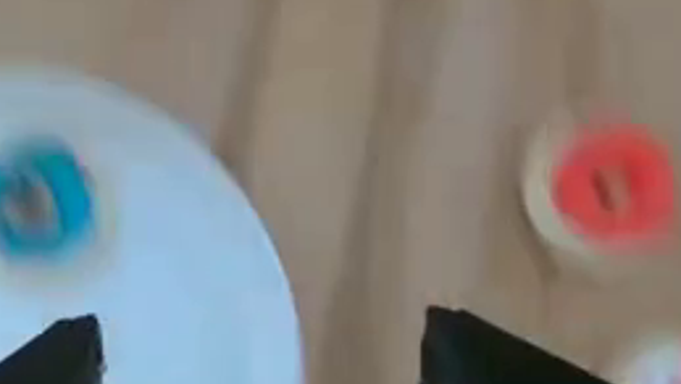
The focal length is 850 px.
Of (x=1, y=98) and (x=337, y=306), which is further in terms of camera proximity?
(x=337, y=306)

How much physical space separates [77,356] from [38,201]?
7.68 inches

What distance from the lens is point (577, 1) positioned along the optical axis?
336 millimetres

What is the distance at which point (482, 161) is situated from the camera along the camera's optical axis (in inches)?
12.46

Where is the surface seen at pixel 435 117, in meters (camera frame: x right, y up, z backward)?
(0.032, 0.027, -0.316)

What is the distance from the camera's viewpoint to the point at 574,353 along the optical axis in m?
0.310

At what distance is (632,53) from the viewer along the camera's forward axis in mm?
336

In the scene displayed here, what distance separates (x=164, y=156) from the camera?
10.90 inches

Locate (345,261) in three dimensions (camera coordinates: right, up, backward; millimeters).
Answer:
(0, -24, -300)

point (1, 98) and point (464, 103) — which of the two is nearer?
point (1, 98)

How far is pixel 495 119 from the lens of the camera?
0.320 m

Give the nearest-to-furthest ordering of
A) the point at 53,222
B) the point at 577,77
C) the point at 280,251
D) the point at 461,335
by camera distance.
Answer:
the point at 461,335 < the point at 53,222 < the point at 280,251 < the point at 577,77

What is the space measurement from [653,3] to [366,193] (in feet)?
0.431

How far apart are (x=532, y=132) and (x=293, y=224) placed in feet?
0.304

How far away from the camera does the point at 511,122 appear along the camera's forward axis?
0.321 meters

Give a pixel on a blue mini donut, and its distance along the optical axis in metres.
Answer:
(32, 198), 0.268 metres

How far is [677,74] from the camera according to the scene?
338 mm
